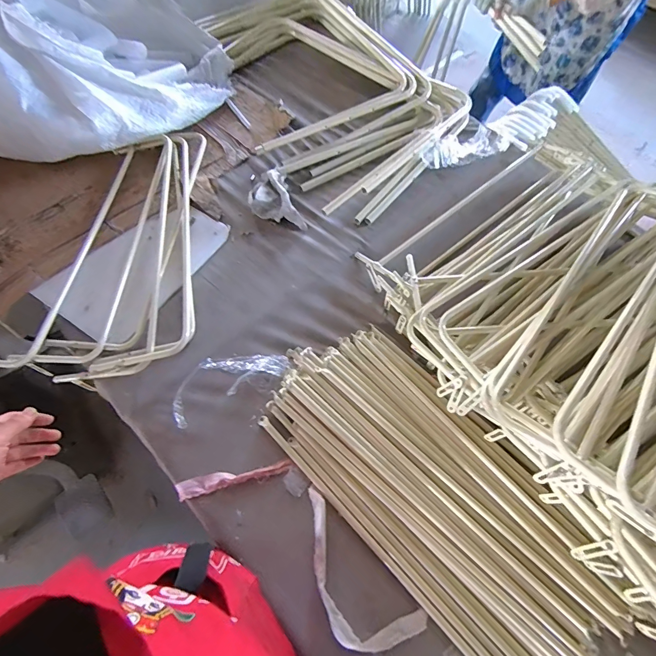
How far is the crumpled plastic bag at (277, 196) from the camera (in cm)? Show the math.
Opposite edges: (273, 169), (303, 231)
Physical size ≈ 16.8 cm
Size in pixels = sqrt((303 - 273)^2 + (231 - 169)^2) = 69 px
Focal length ≈ 380 px
Depth = focal length * physical size / size in pixels = 380 * 16.8 / 69 = 92.5 cm
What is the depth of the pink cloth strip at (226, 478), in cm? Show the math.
Opposite edges: (176, 492), (290, 461)
Physical size ≈ 21.2 cm
Size in pixels = sqrt((290 - 176)^2 + (492 - 461)^2) = 118 px
Depth = focal length * physical size / size in pixels = 380 * 21.2 / 118 = 68.3 cm
